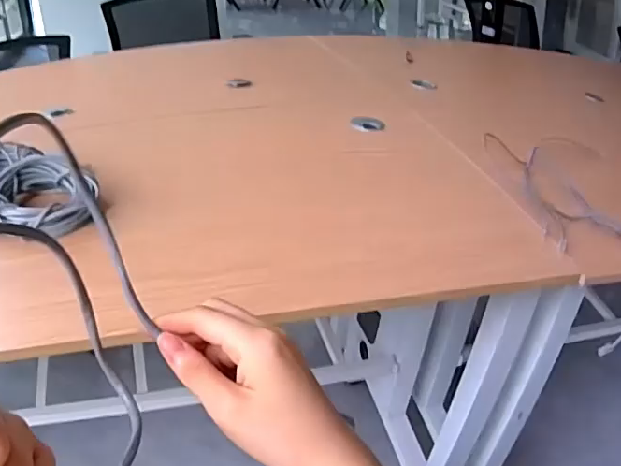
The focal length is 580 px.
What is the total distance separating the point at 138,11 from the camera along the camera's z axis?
2.184m

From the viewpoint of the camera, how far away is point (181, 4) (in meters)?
2.273

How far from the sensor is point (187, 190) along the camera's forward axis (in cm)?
84.2

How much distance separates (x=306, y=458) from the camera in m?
0.269

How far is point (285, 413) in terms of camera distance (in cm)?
27.2

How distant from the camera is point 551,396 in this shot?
1.572m
